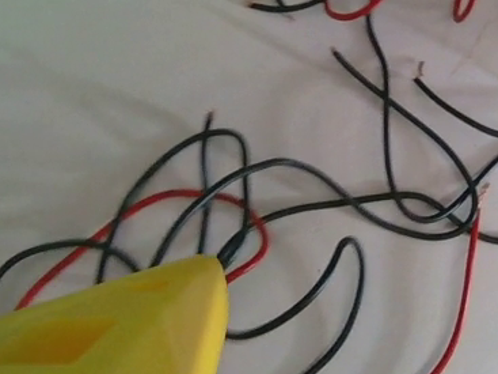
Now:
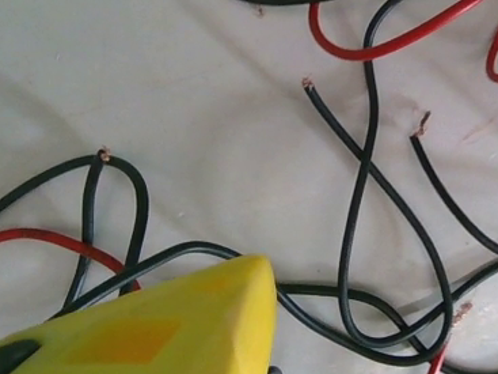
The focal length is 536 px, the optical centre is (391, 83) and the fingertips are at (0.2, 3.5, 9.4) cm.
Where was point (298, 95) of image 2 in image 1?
[329, 67]
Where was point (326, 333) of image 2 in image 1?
[388, 227]
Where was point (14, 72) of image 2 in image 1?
[135, 92]
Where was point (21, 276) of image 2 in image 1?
[164, 227]
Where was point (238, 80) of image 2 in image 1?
[286, 66]
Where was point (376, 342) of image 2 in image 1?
[425, 221]
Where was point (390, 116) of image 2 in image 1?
[396, 70]
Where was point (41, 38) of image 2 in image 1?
[150, 66]
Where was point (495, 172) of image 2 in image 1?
[482, 90]
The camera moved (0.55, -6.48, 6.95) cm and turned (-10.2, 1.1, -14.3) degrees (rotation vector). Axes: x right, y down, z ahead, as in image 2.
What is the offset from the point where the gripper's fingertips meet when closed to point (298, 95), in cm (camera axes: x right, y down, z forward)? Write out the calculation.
Same point in image 1: (329, 67)
Lens distortion: small
Without the rotation = (329, 67) rotated by (10.2, -1.1, 14.3) degrees = (335, -46)
Disparity in y = -46 - 95 = -141 px
Pixels from centre = -46 - 83 = -129 px
Depth = (focal length * move down - pixels from centre * move ahead) / disparity = (536 * (-6.48) - (-129) * 6.95) / (-141) = (-3473.28 - (-896.55)) / (-141) = -2576.73 / (-141) = 18.3 cm
Right of the camera = (x - centre x) * depth / focal length = (298 - 391) * 18.3 / 536 = -3.2 cm
Down from the camera = (y - centre y) * depth / focal length = (95 - 83) * 18.3 / 536 = 0.4 cm
Offset = (right, down, depth) - fingertips = (-3.2, 0.4, 18.3) - (0.2, 3.5, 9.4) = (-3.4, -3.1, 8.9) cm
If I closed now, would that point be between the fingertips? no
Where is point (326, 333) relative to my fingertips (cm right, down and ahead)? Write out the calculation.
Same point in image 1: (388, 227)
Lens distortion: small
Without the rotation = (388, 227) rotated by (10.2, -1.1, 14.3) degrees = (355, 123)
Disparity in y = 123 - 333 = -210 px
Pixels from centre = 123 - 83 = 40 px
Depth = (focal length * move down - pixels from centre * move ahead) / disparity = (536 * (-6.48) - 40 * 6.95) / (-210) = (-3473.28 - 278) / (-210) = -3751.28 / (-210) = 17.9 cm
Right of the camera = (x - centre x) * depth / focal length = (326 - 391) * 17.9 / 536 = -2.2 cm
Down from the camera = (y - centre y) * depth / focal length = (333 - 83) * 17.9 / 536 = 8.3 cm
Offset = (right, down, depth) - fingertips = (-2.2, 8.3, 17.9) - (0.2, 3.5, 9.4) = (-2.4, 4.8, 8.5) cm
If I closed now, would that point be between the fingertips? no
